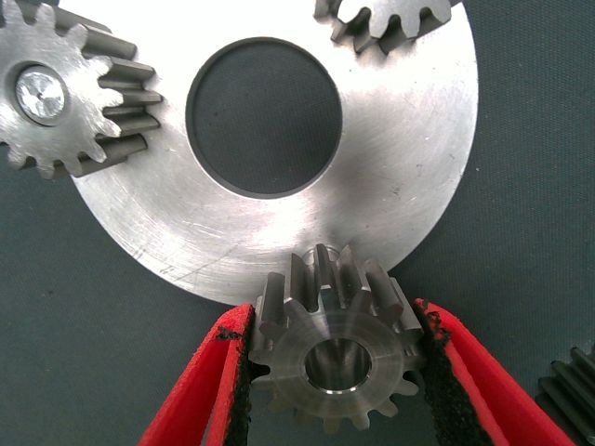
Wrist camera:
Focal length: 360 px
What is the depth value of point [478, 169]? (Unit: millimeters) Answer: 131
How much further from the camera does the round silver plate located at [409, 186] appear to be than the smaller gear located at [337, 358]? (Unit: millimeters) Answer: 39
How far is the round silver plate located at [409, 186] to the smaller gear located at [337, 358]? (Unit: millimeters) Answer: 66
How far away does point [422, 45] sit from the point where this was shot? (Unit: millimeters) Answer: 109
